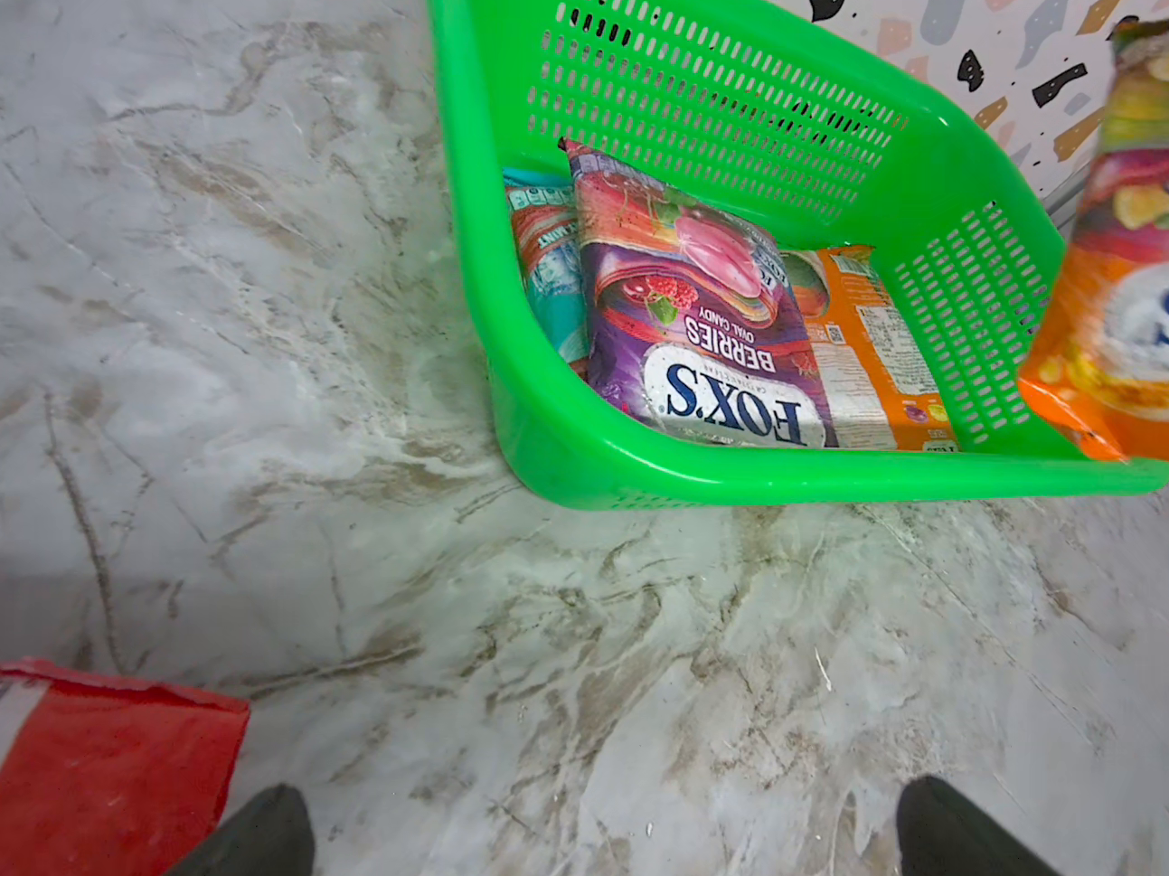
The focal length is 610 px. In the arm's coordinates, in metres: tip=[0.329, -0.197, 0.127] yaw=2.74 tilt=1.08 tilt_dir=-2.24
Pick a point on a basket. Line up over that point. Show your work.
Basket: pixel (598, 44)
Going straight down, the gripper lands at: (438, 840)
Offset right in the image ≈ 0.017 m
Offset up in the image ≈ 0.308 m
Image right, in the arm's axes = (cos(yaw), sin(yaw)) = (cos(2.74), sin(2.74)) = (-0.920, 0.391)
Image up, in the arm's axes = (-sin(yaw), cos(yaw)) = (-0.391, -0.920)
Move = offset right × image right + offset up × image up = 0.017 × (-0.920, 0.391) + 0.308 × (-0.391, -0.920) = (-0.136, -0.277) m
Target = tip + move = (0.329, -0.197) + (-0.136, -0.277) = (0.193, -0.474) m
Length of the move = √((-0.136)² + (-0.277)²) = 0.309 m
Already lined up (within 0.02 m)? 0.309 ≥ 0.02, so no
